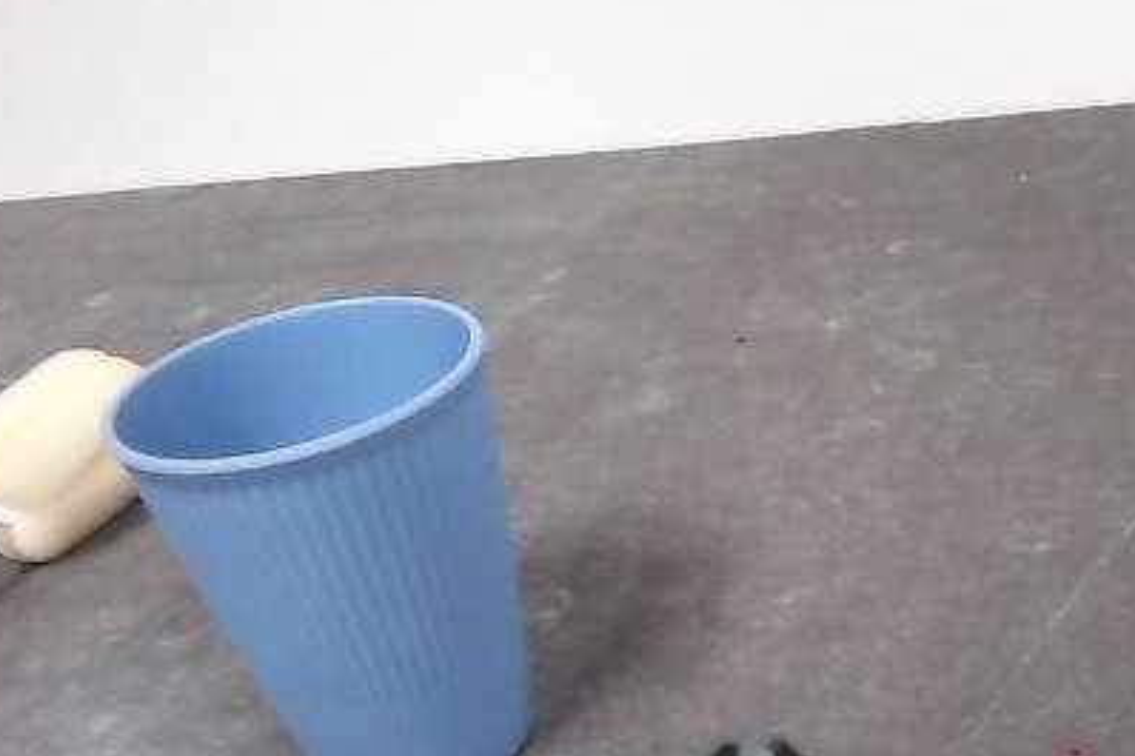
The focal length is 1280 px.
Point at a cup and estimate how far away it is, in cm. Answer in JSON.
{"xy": [343, 623], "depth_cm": 27.3}
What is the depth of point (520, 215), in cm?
69.1
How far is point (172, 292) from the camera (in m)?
0.664
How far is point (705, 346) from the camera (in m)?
0.521
